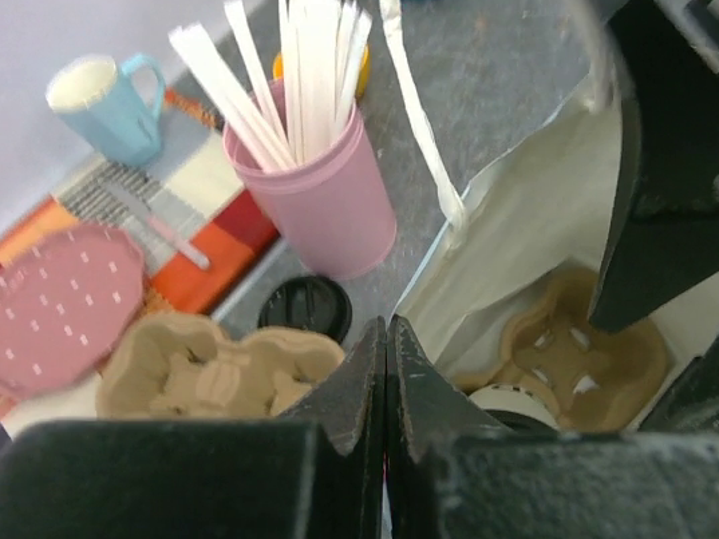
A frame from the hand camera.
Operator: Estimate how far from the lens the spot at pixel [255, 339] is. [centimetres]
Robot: approximately 42.8 cm
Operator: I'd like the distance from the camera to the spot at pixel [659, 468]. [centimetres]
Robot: approximately 3.1 cm
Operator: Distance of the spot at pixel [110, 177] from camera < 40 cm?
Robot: no
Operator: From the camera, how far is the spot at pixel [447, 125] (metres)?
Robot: approximately 0.566 m
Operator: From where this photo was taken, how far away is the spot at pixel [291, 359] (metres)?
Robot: approximately 0.430 m
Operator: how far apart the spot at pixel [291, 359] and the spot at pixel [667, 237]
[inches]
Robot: approximately 12.8 in
